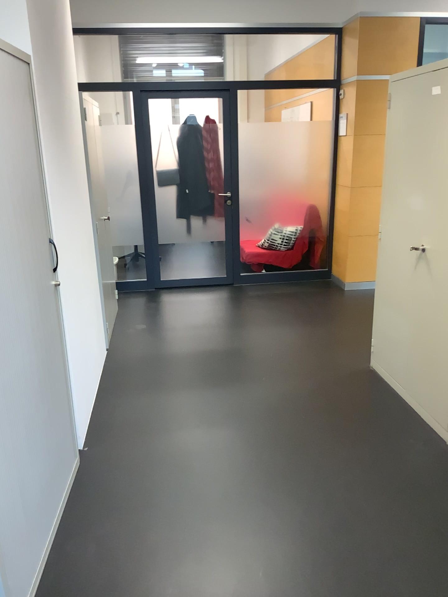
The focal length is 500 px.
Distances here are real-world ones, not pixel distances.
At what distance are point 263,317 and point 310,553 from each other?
8.93 ft

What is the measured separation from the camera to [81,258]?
120 inches

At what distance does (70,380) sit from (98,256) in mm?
1317

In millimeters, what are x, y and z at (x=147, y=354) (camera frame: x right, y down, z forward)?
(-583, 480, 3799)

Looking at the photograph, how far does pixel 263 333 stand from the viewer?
4.15m

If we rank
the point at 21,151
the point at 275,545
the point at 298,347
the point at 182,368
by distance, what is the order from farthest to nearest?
the point at 298,347 > the point at 182,368 > the point at 275,545 > the point at 21,151

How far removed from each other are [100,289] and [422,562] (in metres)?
2.68

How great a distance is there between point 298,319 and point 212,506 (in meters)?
2.47

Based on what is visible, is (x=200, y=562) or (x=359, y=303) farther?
(x=359, y=303)

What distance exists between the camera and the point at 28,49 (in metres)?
1.87

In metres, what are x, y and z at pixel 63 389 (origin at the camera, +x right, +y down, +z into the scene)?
(-0.71, 0.43, 2.19)

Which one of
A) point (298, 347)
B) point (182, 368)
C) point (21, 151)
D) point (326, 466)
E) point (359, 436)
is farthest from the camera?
point (298, 347)

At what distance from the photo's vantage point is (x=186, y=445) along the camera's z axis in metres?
2.64

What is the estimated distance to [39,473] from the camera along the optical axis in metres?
1.88

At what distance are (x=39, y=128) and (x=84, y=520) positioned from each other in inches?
66.2

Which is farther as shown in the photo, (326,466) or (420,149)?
(420,149)

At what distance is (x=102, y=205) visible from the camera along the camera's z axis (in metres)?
4.04

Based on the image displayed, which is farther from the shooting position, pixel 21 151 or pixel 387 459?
pixel 387 459

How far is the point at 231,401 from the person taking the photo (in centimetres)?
309

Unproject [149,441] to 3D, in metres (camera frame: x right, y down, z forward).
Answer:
(-0.40, 0.81, 2.68)

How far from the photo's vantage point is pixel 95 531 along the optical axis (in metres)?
2.05

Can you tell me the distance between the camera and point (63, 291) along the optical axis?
7.50 ft

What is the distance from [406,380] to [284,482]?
109 cm
